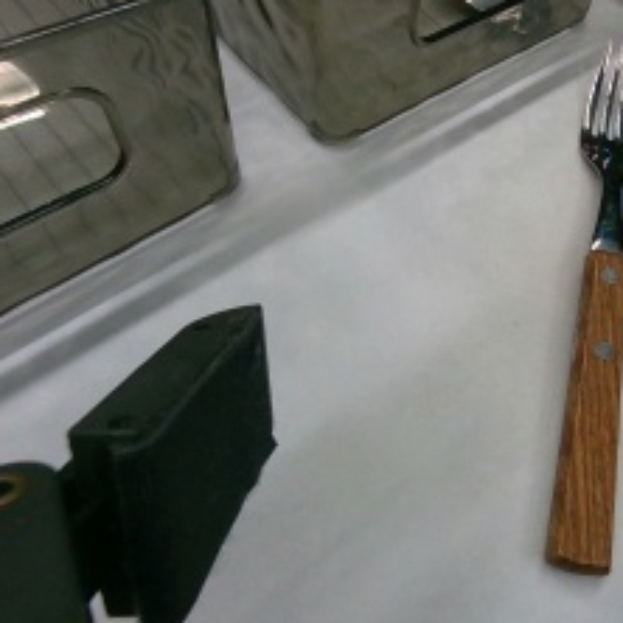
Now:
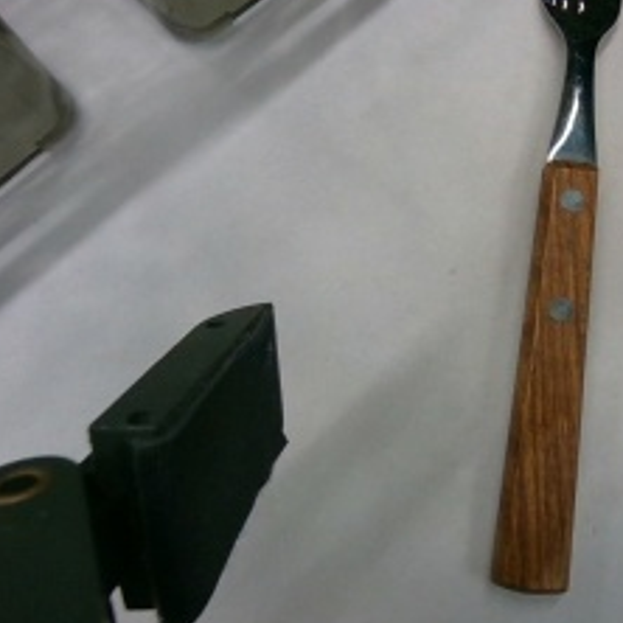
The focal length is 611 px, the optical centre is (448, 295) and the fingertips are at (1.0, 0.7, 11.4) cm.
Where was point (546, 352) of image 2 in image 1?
[592, 380]
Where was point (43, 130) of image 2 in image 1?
[217, 187]
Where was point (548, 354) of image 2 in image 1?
[594, 382]
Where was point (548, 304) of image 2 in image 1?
[593, 346]
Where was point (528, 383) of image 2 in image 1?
[579, 401]
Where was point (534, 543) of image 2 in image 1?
[584, 525]
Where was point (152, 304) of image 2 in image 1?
[281, 319]
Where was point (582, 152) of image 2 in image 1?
[615, 247]
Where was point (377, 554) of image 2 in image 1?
[448, 533]
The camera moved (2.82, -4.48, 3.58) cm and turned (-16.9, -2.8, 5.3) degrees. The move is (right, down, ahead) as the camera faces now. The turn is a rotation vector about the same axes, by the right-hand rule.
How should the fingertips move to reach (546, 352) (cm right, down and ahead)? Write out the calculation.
Match in image 1: (592, 380)
Lens distortion: small
Corrected for the turn = (592, 380) rotated by (16.9, 2.8, -5.3) degrees = (624, 183)
Disparity in y = 183 - 352 = -169 px
Pixels from centre = 183 - 295 = -112 px
Depth = (focal length · move down - pixels from centre · move ahead) / disparity = (611 · (-4.48) - (-112) · 3.58) / (-169) = (-2737.28 - (-400.96)) / (-169) = -2336.32 / (-169) = 13.8 cm
Right of the camera = (x - centre x) · depth / focal length = (546 - 448) · 13.8 / 611 = 2.2 cm
Down from the camera = (y - centre y) · depth / focal length = (352 - 295) · 13.8 / 611 = 1.3 cm
From the fingertips = (right, down, depth) - fingertips = (2.2, 1.3, 13.8) - (1.0, 0.7, 11.4) = (1.2, 0.6, 2.4) cm
Is that point where the fingertips would close? no
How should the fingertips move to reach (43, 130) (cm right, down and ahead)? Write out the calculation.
Match in image 1: (217, 187)
Lens distortion: small
Corrected for the turn = (217, 187) rotated by (16.9, 2.8, -5.3) degrees = (212, 13)
Disparity in x = 212 - 43 = 169 px
Pixels from centre = 212 - 448 = -236 px
Depth = (focal length · move right - pixels from centre · move ahead) / disparity = (611 · 2.82 - (-236) · 3.58) / 169 = (1723.02 - (-844.88)) / 169 = 2567.9 / 169 = 15.2 cm
Right of the camera = (x - centre x) · depth / focal length = (43 - 448) · 15.2 / 611 = -10.1 cm
Down from the camera = (y - centre y) · depth / focal length = (130 - 295) · 15.2 / 611 = -4.1 cm
From the fingertips = (right, down, depth) - fingertips = (-10.1, -4.1, 15.2) - (1.0, 0.7, 11.4) = (-11.1, -4.8, 3.8) cm
Is that point where the fingertips would close? no
